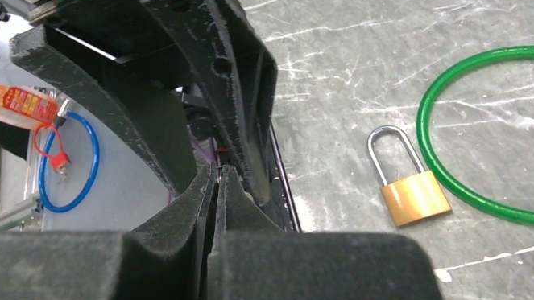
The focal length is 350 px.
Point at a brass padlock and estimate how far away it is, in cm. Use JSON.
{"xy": [416, 199], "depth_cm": 36.3}
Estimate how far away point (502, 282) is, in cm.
31.9
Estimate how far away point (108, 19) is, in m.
0.140
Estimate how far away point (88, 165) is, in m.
0.678
